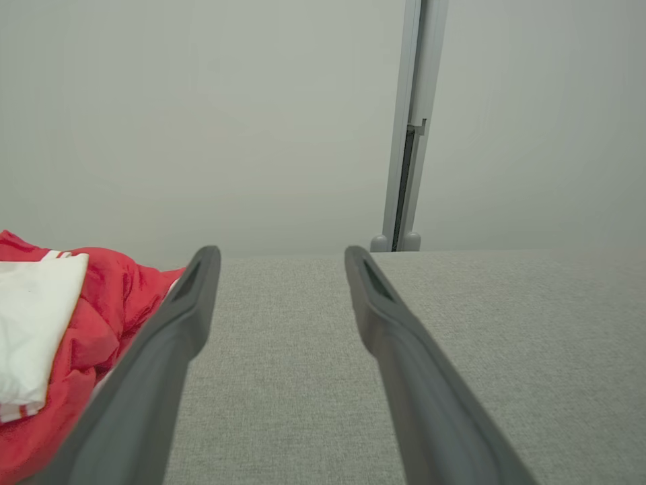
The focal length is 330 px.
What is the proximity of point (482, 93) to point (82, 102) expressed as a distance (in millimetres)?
845

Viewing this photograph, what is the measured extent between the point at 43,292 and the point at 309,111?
0.592 meters

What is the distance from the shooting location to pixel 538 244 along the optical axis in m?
0.892

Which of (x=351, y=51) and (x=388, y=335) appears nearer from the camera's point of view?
(x=388, y=335)

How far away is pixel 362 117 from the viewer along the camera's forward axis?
708mm

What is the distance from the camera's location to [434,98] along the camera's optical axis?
2.354 feet

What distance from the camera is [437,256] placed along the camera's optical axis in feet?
1.559

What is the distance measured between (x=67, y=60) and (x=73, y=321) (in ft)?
2.168

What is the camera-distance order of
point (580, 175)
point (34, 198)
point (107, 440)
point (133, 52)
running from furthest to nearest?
point (580, 175), point (34, 198), point (133, 52), point (107, 440)

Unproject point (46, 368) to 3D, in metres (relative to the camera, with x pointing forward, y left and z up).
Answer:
(0.182, 0.172, -0.078)

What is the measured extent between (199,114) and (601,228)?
1.030m

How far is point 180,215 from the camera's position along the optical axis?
2.501ft

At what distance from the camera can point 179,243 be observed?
79.1 centimetres

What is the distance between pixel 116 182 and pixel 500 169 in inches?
35.14

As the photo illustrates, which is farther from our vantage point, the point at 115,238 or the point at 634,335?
the point at 115,238

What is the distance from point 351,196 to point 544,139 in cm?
44.8

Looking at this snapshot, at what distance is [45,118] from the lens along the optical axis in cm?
64.5

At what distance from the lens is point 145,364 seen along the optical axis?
6.6cm

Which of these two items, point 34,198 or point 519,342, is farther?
point 34,198

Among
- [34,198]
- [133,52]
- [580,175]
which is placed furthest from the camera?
[580,175]

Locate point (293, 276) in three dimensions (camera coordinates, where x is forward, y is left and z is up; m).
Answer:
(0.413, 0.036, -0.043)

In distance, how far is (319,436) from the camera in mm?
213

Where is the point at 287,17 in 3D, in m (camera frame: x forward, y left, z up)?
(0.621, 0.066, 0.426)
